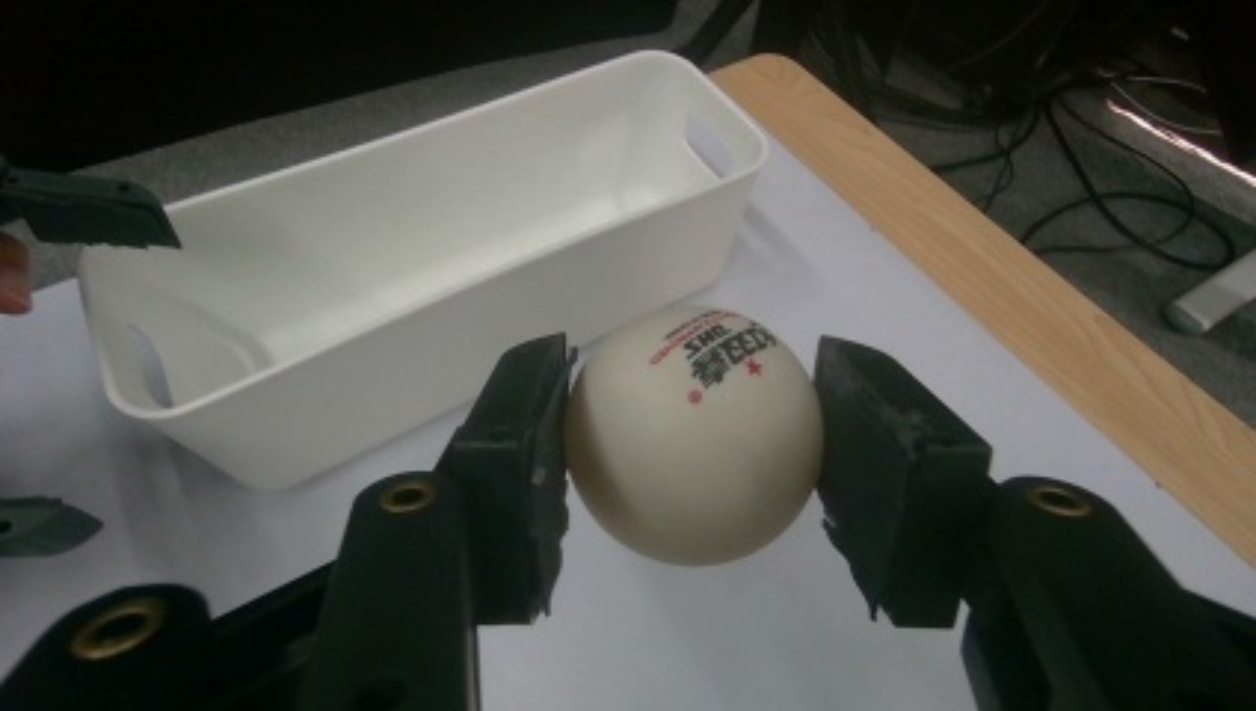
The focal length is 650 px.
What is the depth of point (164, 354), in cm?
26.9
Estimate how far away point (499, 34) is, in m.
1.240
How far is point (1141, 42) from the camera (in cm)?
160.8
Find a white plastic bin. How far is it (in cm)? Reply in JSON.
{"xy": [510, 226], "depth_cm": 36.5}
